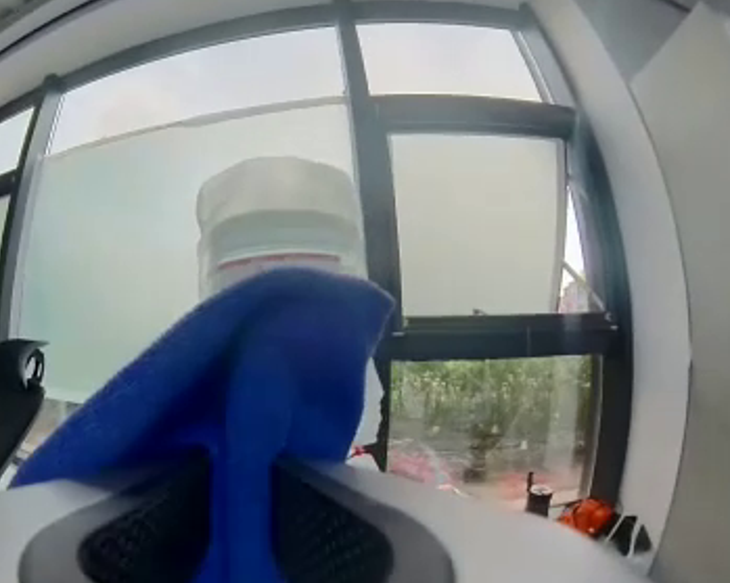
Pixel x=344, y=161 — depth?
115.5 cm
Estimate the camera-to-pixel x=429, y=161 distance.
119.5 cm
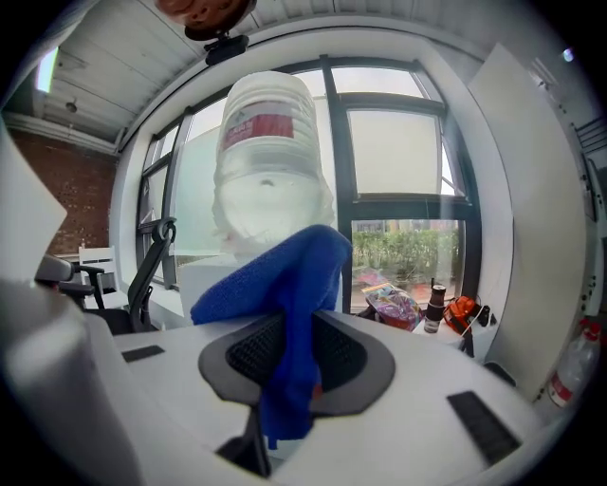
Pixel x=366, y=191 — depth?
79.7 cm
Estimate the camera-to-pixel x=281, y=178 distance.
23.1 cm
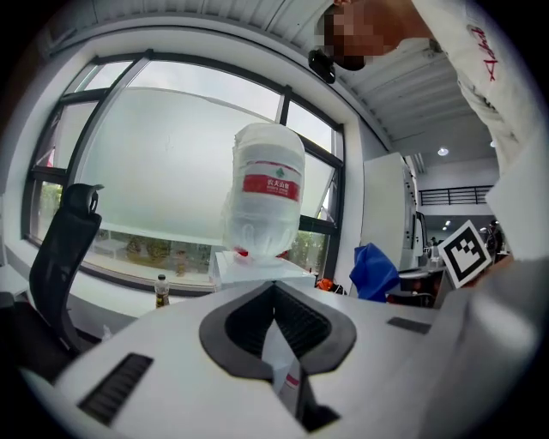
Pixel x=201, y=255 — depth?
88.5 cm
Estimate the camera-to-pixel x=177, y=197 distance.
78.5 cm
